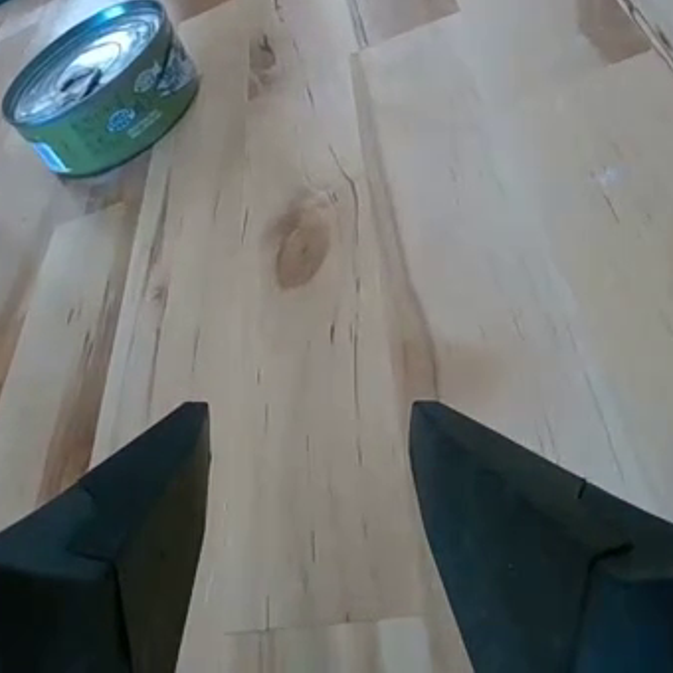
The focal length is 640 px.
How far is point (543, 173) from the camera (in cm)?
17.3
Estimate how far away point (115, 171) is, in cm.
27.5
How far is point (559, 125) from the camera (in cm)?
18.1
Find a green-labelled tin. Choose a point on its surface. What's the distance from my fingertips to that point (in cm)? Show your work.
Where the fingertips would meet: pixel (318, 435), depth ≈ 11.0 cm
Green-labelled tin: pixel (101, 90), depth ≈ 25.5 cm
Forward = object depth - fingertip depth = 25.5 - 11.0 = 14.5 cm
Right of the fingertips ≈ -7.3 cm
Down from the fingertips ≈ -11.2 cm
Distance = sqrt(forward^2 + right^2 + down^2) = sqrt(14.5^2 + (-7.3)^2 + (-11.2)^2) = 19.7 cm
